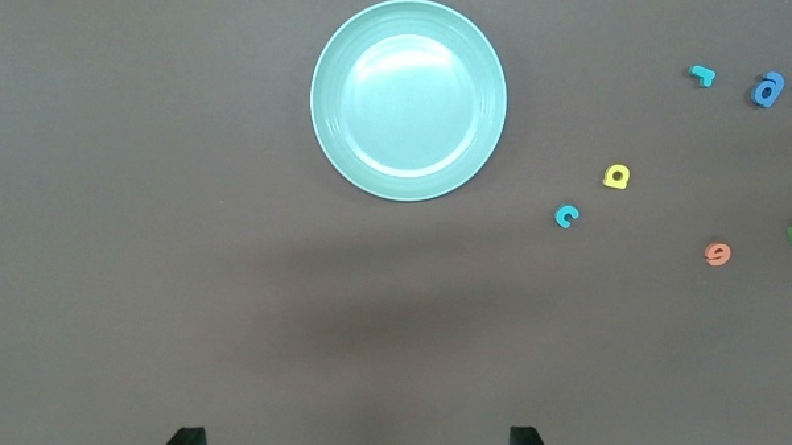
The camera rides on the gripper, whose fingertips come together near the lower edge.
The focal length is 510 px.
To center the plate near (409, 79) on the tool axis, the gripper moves 2.8 cm to the right and 19.9 cm up.
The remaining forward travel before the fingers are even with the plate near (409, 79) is 38.0 cm.
